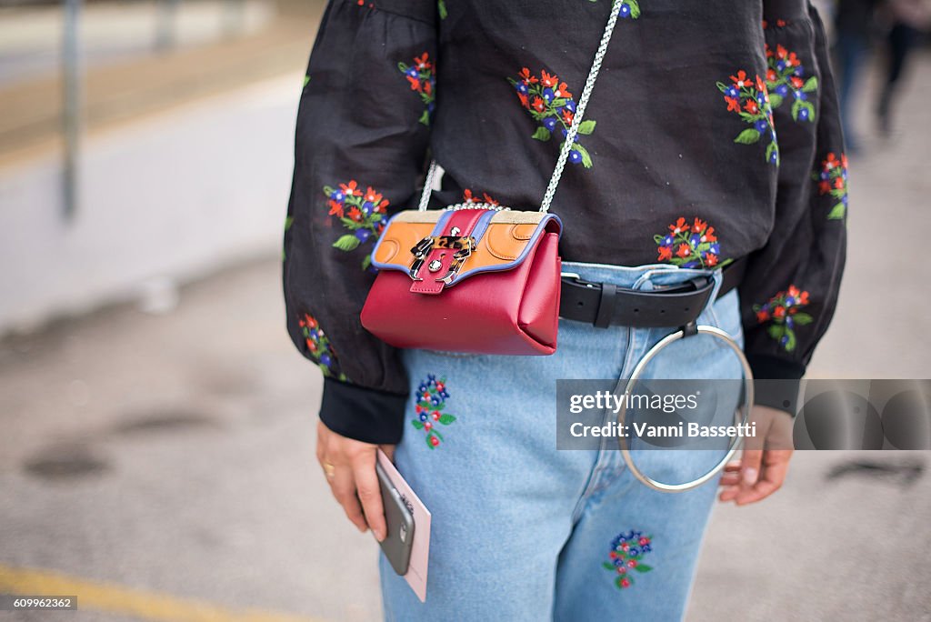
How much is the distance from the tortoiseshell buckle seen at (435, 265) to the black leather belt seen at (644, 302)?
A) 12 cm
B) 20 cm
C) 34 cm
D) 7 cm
B
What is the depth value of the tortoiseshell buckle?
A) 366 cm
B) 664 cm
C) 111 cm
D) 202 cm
C
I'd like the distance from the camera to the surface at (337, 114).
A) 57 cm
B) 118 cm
B
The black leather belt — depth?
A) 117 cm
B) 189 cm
A
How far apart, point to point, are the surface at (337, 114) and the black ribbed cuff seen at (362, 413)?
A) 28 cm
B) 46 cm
A
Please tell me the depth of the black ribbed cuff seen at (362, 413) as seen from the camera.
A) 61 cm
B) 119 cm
B
